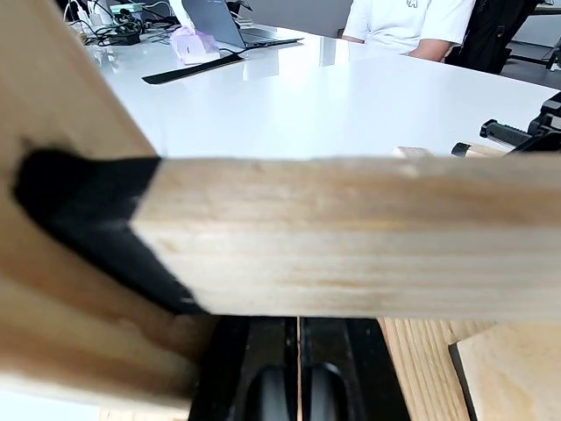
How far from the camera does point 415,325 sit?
16.5cm

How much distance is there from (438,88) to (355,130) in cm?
27.4

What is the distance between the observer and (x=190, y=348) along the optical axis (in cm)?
6.2

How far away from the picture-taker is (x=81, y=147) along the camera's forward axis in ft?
0.130

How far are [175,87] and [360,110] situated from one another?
36.1cm

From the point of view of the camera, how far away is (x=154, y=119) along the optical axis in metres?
0.400

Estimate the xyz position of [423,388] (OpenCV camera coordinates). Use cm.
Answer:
(7.2, 8.6, 14.3)

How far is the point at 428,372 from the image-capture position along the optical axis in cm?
14.9

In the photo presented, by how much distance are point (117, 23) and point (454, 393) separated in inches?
58.56

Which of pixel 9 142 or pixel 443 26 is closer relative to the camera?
pixel 9 142

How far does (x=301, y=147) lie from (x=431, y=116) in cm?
22.8

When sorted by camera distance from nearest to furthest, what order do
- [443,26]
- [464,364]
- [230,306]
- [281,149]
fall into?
1. [230,306]
2. [464,364]
3. [281,149]
4. [443,26]

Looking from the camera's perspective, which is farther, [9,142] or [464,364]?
[464,364]

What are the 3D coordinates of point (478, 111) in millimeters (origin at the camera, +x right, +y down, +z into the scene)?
(298, -185, 423)

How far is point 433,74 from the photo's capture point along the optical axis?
0.586m

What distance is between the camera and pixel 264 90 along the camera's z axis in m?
0.506

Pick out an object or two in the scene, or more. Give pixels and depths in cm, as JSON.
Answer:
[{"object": "crossbar", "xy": [351, 236], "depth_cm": 3.9}]

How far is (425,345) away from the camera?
6.23 inches
